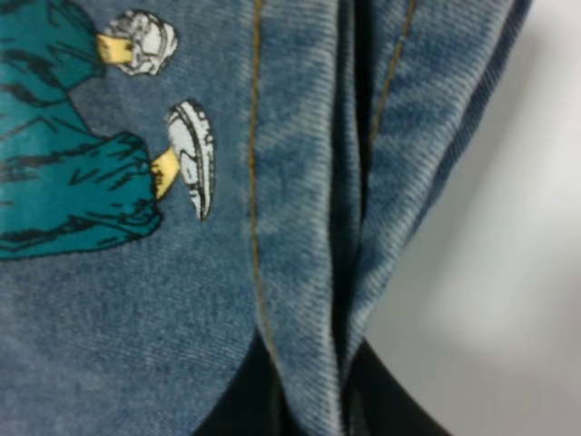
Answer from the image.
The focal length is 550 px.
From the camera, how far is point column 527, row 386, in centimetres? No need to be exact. around 21 cm
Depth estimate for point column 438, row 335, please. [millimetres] around 198 mm
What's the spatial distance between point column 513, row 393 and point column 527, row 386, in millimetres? around 6 mm
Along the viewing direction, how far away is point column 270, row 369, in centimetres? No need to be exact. around 9 cm
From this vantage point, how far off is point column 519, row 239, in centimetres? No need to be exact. around 19 cm
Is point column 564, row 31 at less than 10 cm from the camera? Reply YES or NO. NO
